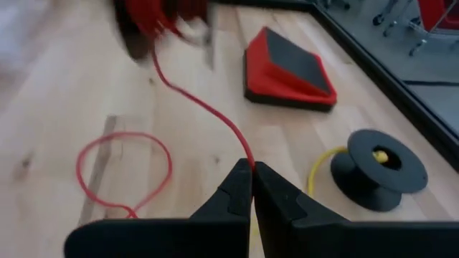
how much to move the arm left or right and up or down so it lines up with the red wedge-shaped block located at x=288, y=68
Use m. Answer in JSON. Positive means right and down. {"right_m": 0.054, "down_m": -0.029}
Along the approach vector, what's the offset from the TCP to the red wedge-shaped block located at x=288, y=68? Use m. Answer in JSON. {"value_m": 0.172}
